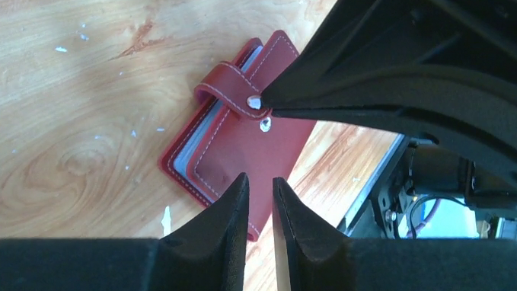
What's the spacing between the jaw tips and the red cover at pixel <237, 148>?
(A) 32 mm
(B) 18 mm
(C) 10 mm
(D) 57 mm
A
